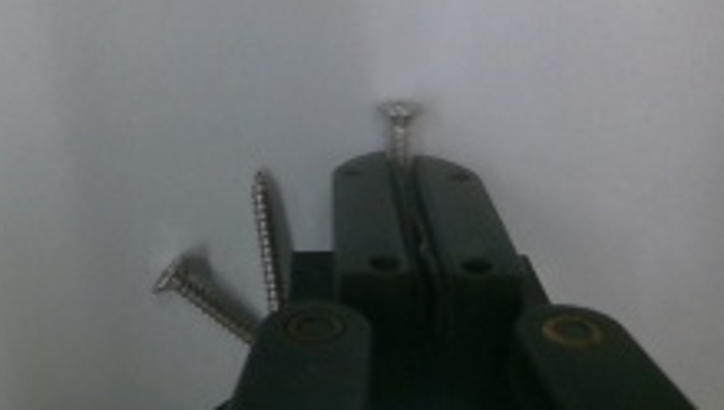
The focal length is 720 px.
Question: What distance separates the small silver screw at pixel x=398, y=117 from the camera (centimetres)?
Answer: 10.5 centimetres.

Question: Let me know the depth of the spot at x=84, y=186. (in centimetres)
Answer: 10.8 centimetres.

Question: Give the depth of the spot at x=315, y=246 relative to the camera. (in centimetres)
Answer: 11.1 centimetres.

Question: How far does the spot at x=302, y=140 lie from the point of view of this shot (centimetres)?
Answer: 10.7 centimetres.

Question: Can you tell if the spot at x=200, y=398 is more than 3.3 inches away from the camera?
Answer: Yes.

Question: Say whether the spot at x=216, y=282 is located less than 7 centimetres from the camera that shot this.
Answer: No.

